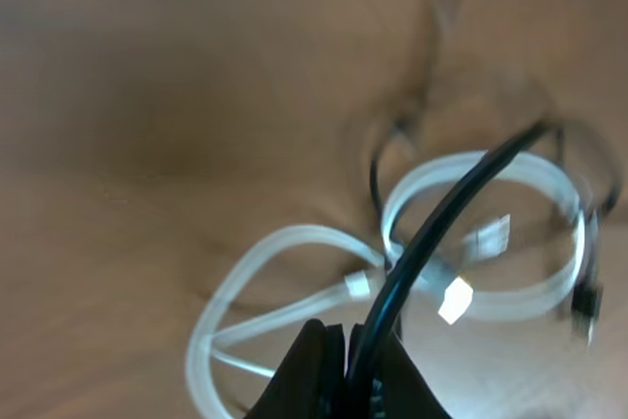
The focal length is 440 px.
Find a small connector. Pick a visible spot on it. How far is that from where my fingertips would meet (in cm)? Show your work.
Where the fingertips would meet: at (344, 344), depth ≈ 9.5 cm
Small connector: at (587, 290), depth ≈ 28.4 cm
Ahead = object depth - fingertip depth = 28.4 - 9.5 = 18.9 cm
Right of the fingertips ≈ 15.6 cm
Down from the fingertips ≈ 3.2 cm
Straight-line distance = √(ahead² + right² + down²) = √(18.9² + 15.6² + 3.2²) = 24.7 cm
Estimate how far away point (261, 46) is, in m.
0.290
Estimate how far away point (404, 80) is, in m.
0.295
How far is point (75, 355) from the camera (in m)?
0.250
